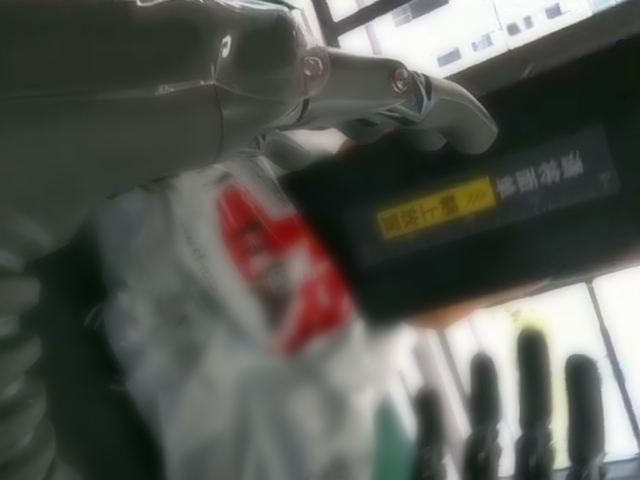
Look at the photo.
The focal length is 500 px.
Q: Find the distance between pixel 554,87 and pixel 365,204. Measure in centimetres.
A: 13.1 centimetres.
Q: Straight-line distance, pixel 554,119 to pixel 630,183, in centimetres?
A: 5.2 centimetres.
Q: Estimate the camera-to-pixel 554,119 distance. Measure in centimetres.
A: 26.1 centimetres.
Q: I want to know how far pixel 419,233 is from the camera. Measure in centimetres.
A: 31.1 centimetres.
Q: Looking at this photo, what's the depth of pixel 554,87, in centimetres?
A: 25.9 centimetres.
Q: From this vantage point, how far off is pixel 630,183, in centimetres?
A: 24.9 centimetres.
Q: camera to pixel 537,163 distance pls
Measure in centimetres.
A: 26.9 centimetres.
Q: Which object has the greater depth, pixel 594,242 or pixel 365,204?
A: Pixel 365,204.
